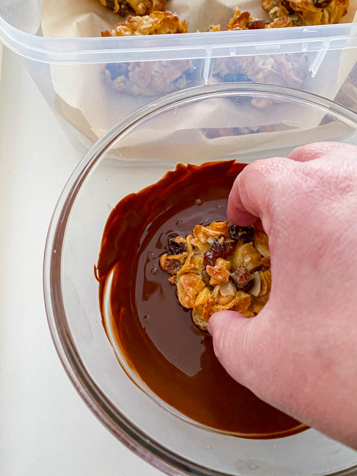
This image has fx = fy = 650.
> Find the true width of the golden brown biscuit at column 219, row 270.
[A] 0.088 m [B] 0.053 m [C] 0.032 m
[B] 0.053 m
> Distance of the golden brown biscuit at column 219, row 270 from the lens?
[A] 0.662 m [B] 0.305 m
[B] 0.305 m
